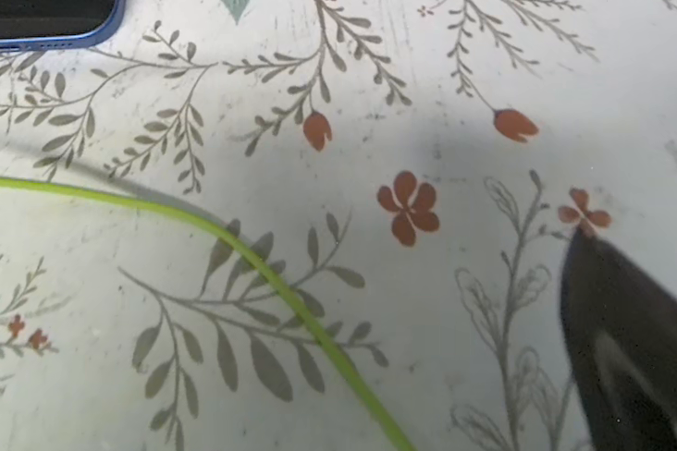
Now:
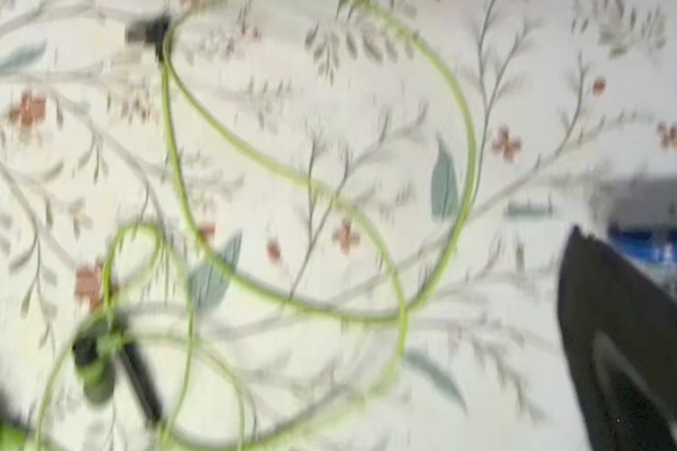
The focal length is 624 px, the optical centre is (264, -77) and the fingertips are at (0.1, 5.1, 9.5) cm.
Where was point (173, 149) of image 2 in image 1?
out of view
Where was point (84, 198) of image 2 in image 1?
out of view
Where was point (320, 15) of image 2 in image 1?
[170, 292]
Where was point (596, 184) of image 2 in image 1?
out of view
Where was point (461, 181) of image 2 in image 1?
out of view
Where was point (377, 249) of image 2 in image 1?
out of view
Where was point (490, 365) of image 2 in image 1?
out of view
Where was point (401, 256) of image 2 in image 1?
out of view
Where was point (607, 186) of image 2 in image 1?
out of view
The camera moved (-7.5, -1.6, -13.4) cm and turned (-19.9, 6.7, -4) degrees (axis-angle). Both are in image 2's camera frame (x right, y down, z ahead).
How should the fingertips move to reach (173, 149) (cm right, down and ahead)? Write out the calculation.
Match in image 1: out of view, so can't triangulate
Depth by eye ≈ 28.1 cm
Right of the camera ≈ -4.1 cm
Down from the camera ≈ 9.5 cm
From the fingertips = (right, down, depth) − fingertips = (-4.1, 9.5, 28.1) − (0.1, 5.1, 9.5) = (-4.2, 4.4, 18.6) cm
Between the fingers? no
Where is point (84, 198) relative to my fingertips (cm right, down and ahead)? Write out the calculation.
Match in image 1: out of view, so can't triangulate
Depth by eye ≈ 27.1 cm
Right of the camera ≈ -7.8 cm
Down from the camera ≈ 11.2 cm
From the fingertips = (right, down, depth) − fingertips = (-7.8, 11.2, 27.1) − (0.1, 5.1, 9.5) = (-7.9, 6.1, 17.6) cm
Between the fingers? no
